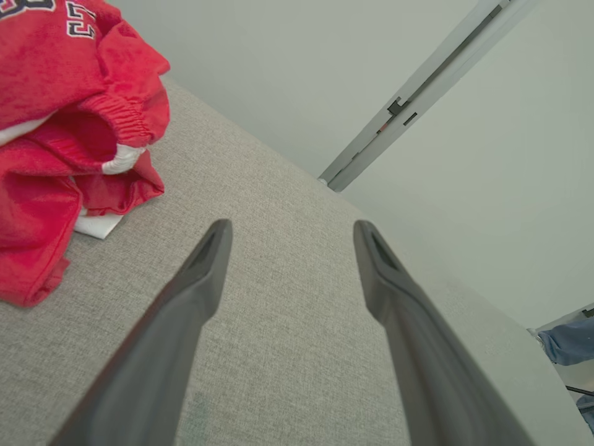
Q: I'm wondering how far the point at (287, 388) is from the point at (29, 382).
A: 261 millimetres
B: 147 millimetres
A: B
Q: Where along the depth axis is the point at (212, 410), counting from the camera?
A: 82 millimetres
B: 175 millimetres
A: B
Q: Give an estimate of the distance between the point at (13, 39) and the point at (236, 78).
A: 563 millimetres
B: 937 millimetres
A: A
